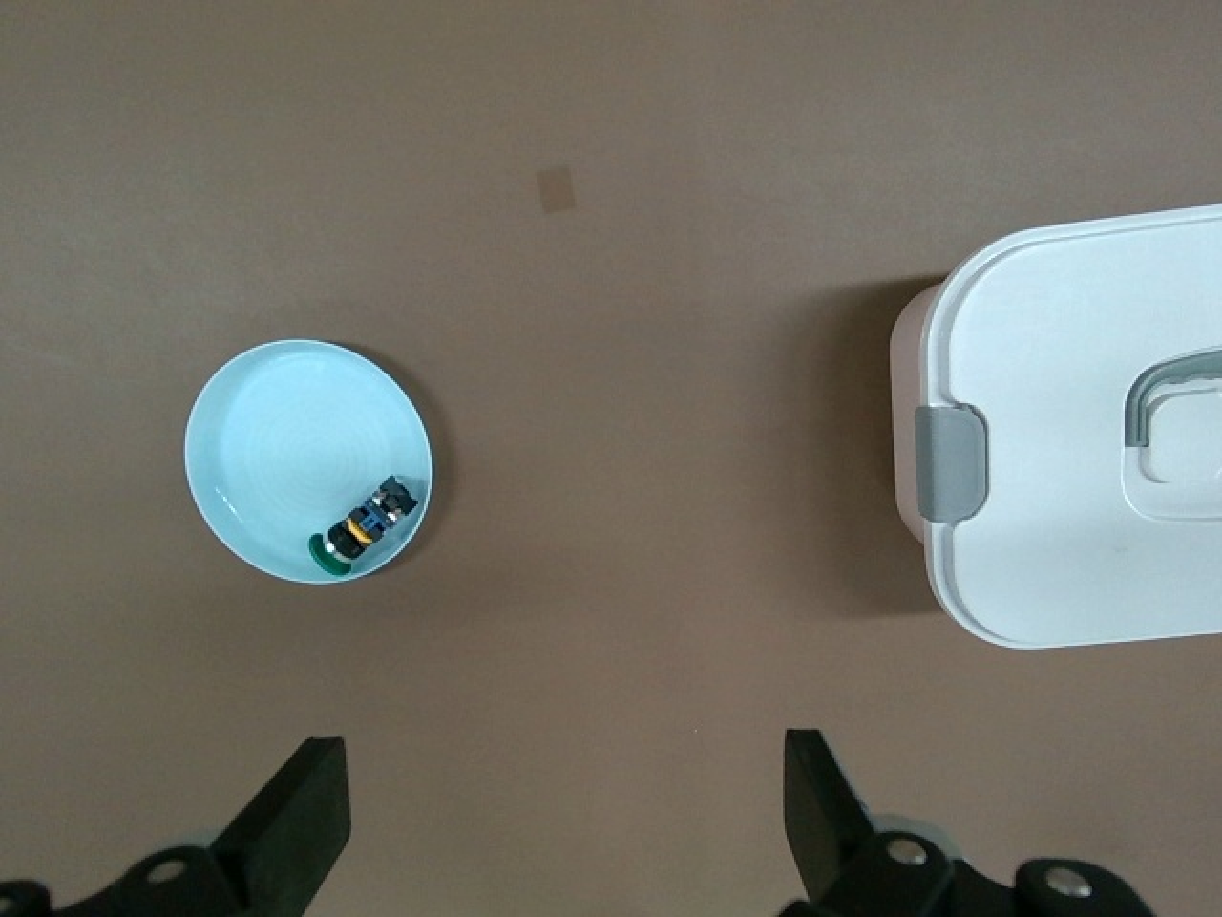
(1) Along the viewing direction, how far away is the light blue plate at (298,425), in cm?
Solution: 56.0
(2) Would the light blue plate at (298,425) go between two walls 9 centimetres apart?
Solution: No
